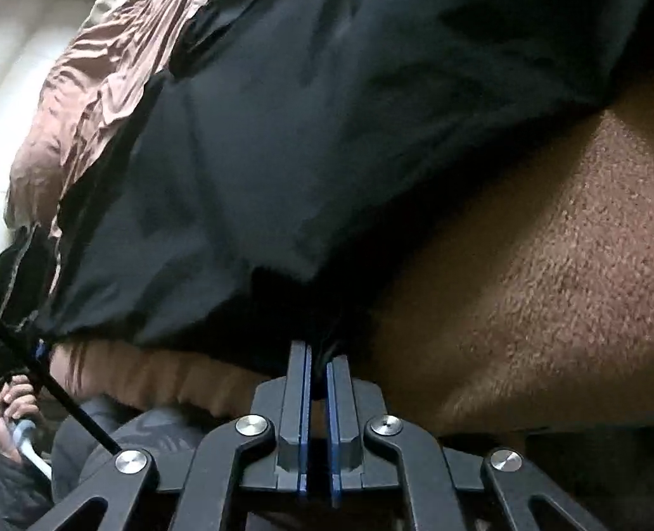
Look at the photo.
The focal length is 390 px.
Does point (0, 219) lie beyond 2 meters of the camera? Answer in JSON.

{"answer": false}

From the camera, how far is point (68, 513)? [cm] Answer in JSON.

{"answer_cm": 5.0}

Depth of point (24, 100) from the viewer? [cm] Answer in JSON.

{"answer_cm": 110.2}

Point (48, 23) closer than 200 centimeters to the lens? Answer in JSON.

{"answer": true}

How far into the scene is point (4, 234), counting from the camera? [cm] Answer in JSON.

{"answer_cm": 101.3}

